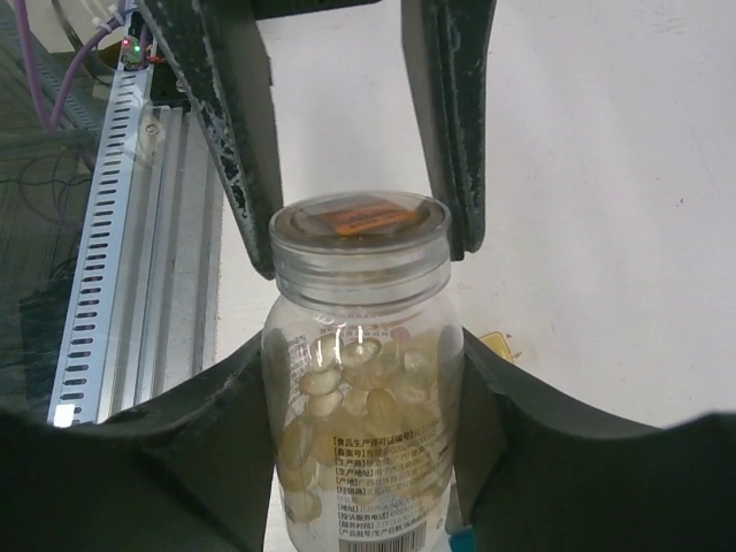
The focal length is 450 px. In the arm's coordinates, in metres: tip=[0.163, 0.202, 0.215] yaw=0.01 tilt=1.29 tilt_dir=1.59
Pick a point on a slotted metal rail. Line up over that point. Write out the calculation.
Slotted metal rail: at (116, 265)
Where the gripper would land: (365, 332)
Error right in the image ≈ -0.224 m
Error up in the image ≈ 0.119 m
Image right, in the arm's axes = (cos(yaw), sin(yaw)) = (cos(0.01), sin(0.01)) = (1.000, 0.010)
Image up, in the arm's axes = (-sin(yaw), cos(yaw)) = (-0.010, 1.000)
Move = error right · image right + error up · image up = -0.224 · (1.000, 0.010) + 0.119 · (-0.010, 1.000) = (-0.225, 0.117) m
Target = tip + move = (0.163, 0.202) + (-0.225, 0.117) = (-0.062, 0.319) m
Distance to move = √((-0.225)² + 0.117²) = 0.254 m
Lined up to begin with (within 0.02 m)? 0.254 ≥ 0.02, so no
